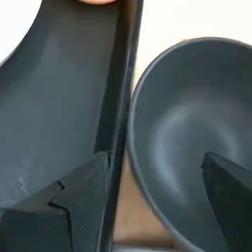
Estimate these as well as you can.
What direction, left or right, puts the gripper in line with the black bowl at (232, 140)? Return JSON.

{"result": "right"}

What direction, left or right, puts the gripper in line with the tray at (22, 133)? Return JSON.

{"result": "left"}

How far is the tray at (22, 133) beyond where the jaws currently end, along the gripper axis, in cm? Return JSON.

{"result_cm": 7.4}

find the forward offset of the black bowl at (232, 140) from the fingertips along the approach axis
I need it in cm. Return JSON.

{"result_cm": 8.9}

